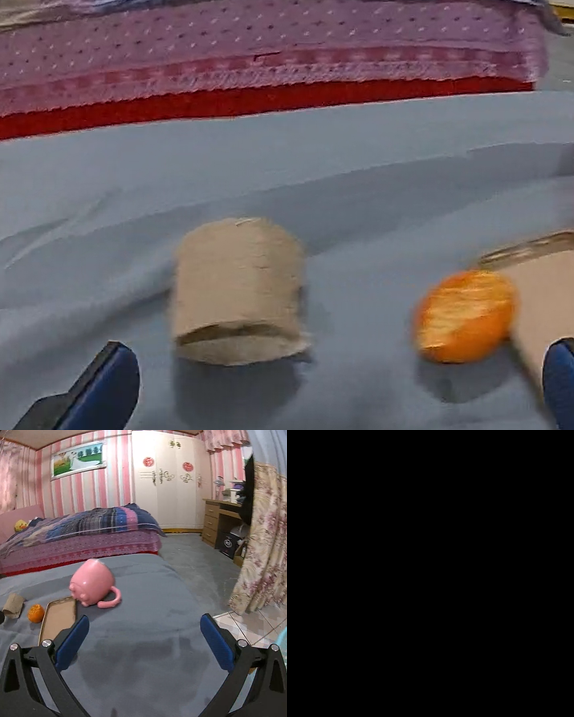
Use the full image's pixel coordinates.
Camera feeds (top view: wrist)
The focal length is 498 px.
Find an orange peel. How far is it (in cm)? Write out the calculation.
Pixel: (467, 316)
Edge pixels: (465, 270), (465, 363)
Size in the image = 363 - 270 = 93 px
True size ≈ 3.8 cm
Depth = focal length * true size / size in the image = 498 * 3.8 / 93 = 20.3 cm
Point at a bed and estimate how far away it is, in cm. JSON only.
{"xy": [193, 19], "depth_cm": 97.6}
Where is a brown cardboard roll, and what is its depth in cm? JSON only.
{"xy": [239, 294], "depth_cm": 18.3}
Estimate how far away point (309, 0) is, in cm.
97.5
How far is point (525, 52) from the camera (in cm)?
102.3
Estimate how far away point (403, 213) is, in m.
0.262
